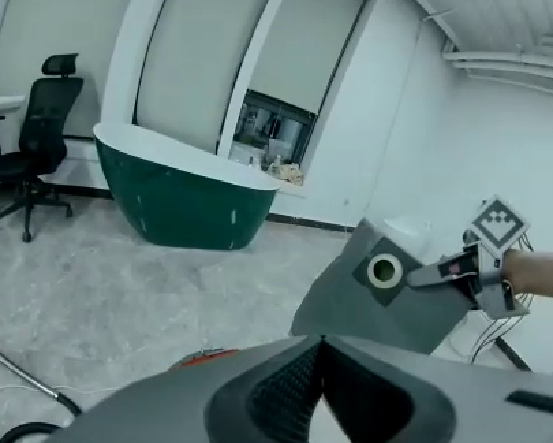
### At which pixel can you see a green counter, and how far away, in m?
can't see any green counter

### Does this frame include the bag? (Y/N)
Y

